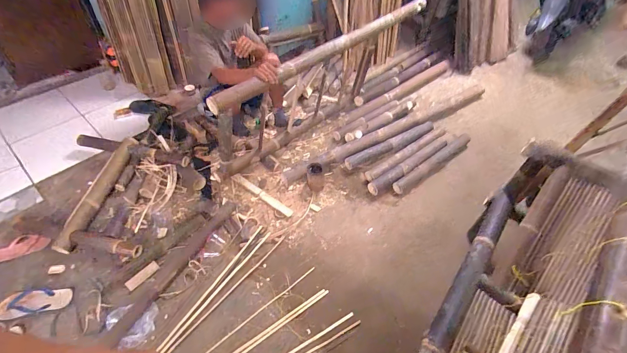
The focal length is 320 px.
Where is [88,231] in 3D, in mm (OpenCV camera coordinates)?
(-1103, 267, 1553)

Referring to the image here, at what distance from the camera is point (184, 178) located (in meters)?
1.86

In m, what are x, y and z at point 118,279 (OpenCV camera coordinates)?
(-0.889, 0.470, 1.450)

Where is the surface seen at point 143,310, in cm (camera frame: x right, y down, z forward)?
(-73.1, 57.8, 136.7)

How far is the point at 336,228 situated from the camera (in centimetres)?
174.6

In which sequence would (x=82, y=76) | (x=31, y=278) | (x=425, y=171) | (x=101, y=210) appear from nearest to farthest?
(x=31, y=278), (x=101, y=210), (x=425, y=171), (x=82, y=76)

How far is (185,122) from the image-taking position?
83.65 inches

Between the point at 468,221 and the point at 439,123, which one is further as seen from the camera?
the point at 439,123

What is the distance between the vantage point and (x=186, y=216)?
1718mm

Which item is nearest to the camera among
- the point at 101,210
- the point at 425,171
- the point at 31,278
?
the point at 31,278

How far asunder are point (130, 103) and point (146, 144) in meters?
0.44

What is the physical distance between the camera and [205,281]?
1489mm

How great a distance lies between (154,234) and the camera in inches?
64.05

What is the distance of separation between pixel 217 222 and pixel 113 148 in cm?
79.1

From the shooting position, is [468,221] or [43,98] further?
[43,98]

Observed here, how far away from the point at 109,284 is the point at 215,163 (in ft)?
2.73

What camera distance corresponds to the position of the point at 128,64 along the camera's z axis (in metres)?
2.29

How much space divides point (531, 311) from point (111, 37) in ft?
9.04

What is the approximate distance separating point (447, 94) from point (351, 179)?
122.9 centimetres

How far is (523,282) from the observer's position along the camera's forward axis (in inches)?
42.76

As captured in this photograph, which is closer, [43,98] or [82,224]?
[82,224]

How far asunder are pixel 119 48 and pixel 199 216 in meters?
1.42

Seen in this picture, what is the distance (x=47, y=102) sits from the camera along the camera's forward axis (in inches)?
84.05
